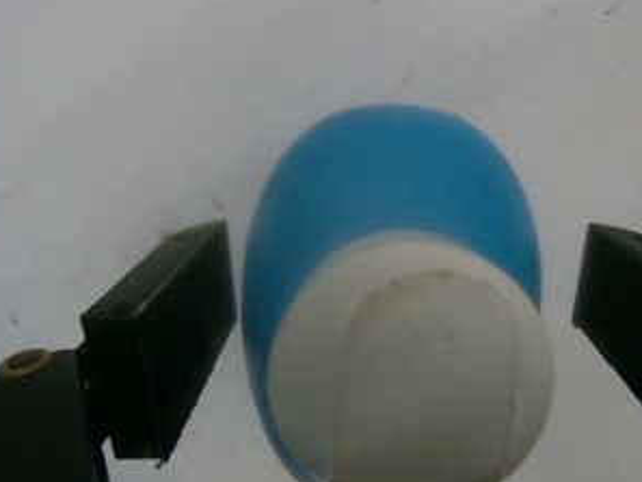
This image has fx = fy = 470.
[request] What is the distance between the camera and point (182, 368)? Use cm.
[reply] 8.4
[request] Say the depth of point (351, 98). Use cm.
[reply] 22.9
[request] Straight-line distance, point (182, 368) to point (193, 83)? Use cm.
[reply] 18.3
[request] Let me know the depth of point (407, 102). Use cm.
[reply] 22.7
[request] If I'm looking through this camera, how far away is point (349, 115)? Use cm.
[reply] 22.5
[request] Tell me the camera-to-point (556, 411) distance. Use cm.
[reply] 24.5
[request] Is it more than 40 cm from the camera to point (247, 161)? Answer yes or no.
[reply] No
